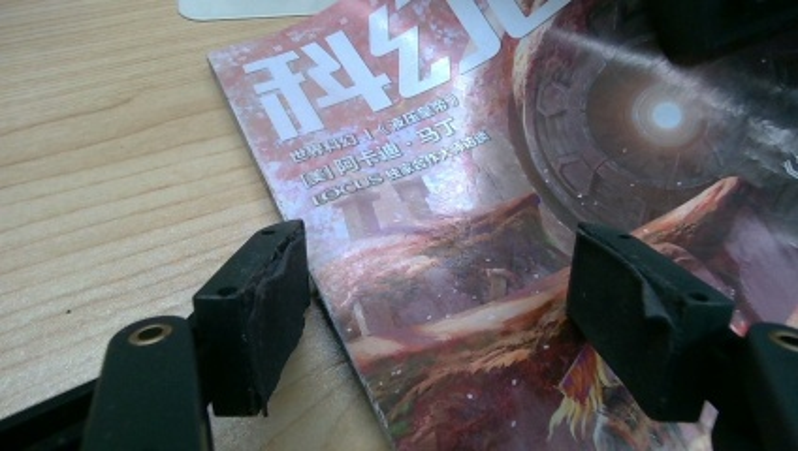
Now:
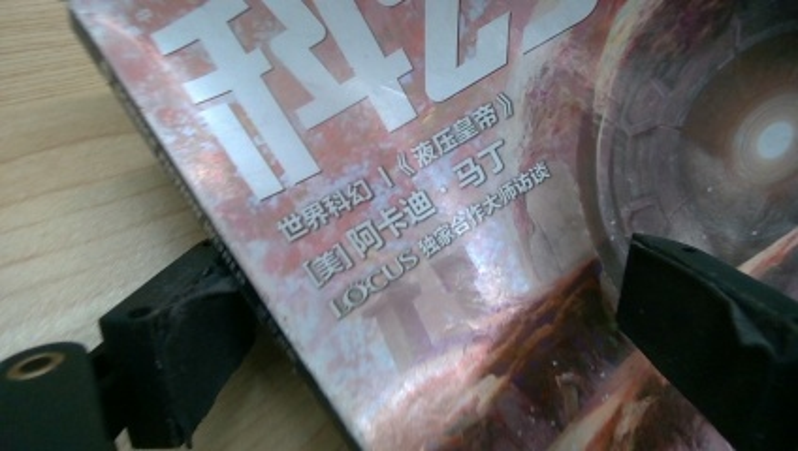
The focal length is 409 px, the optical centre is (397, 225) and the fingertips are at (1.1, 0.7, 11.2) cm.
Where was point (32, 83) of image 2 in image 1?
[177, 75]
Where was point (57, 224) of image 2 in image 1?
[183, 166]
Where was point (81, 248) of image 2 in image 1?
[199, 182]
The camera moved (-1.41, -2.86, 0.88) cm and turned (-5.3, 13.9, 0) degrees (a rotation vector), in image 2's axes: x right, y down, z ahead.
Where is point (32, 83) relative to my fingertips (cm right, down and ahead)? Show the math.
In image 1: (177, 75)
Lens distortion: small
With the camera's turn undone = (177, 75) rotated by (5.3, -13.9, 0) degrees = (11, -4)
Disparity in y = -4 − 83 = -87 px
Pixels from centre = -4 − 225 = -229 px
Depth = (focal length × move down − pixels from centre × move ahead) / disparity = (409 × (-2.86) − (-229) × 0.88) / (-87) = (-1169.74 − (-201.52)) / (-87) = -968.22 / (-87) = 11.1 cm
Right of the camera = (x − centre x) × depth / focal length = (32 − 397) × 11.1 / 409 = -9.9 cm
Down from the camera = (y − centre y) × depth / focal length = (83 − 225) × 11.1 / 409 = -3.9 cm
Offset = (right, down, depth) − fingertips = (-9.9, -3.9, 11.1) − (1.1, 0.7, 11.2) = (-11.0, -4.6, -0.1) cm
Between the fingers? no
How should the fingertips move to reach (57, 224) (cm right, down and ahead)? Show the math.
In image 1: (183, 166)
Lens distortion: small
With the camera's turn undone = (183, 166) rotated by (5.3, -13.9, 0) degrees = (28, 112)
Disparity in y = 112 − 224 = -112 px
Pixels from centre = 112 − 225 = -113 px
Depth = (focal length × move down − pixels from centre × move ahead) / disparity = (409 × (-2.86) − (-113) × 0.88) / (-112) = (-1169.74 − (-99.44)) / (-112) = -1070.3 / (-112) = 9.6 cm
Right of the camera = (x − centre x) × depth / focal length = (57 − 397) × 9.6 / 409 = -8.0 cm
Down from the camera = (y − centre y) × depth / focal length = (224 − 225) × 9.6 / 409 = 0.0 cm
Offset = (right, down, depth) − fingertips = (-8.0, 0.0, 9.6) − (1.1, 0.7, 11.2) = (-9.1, -0.7, -1.6) cm
Between the fingers? no
